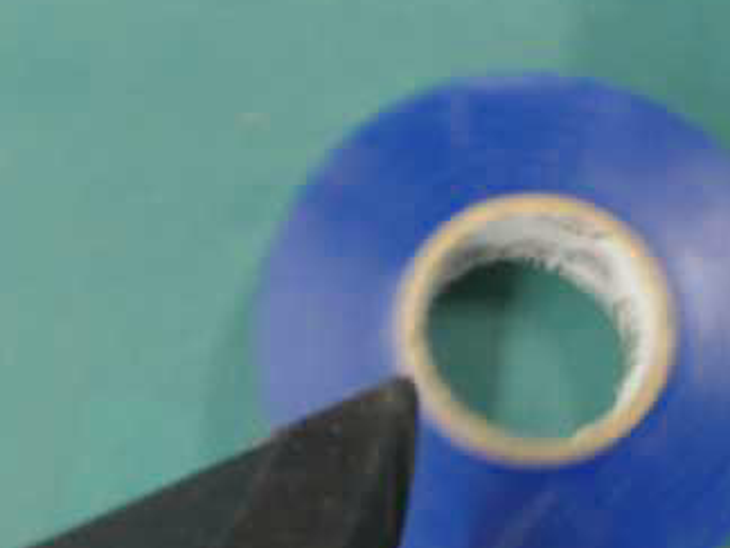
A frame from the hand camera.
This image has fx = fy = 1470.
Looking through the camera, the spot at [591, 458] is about 18.7 centimeters away.
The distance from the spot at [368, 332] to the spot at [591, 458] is 3.3 centimeters.
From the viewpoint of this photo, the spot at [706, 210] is 19.8 centimeters away.
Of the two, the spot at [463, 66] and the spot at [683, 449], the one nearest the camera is the spot at [683, 449].
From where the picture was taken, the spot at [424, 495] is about 18.6 centimeters away.
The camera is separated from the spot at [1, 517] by 20.1 centimeters.
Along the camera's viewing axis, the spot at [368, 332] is 19.3 centimeters out.
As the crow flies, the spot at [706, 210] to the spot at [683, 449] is 3.3 centimeters.
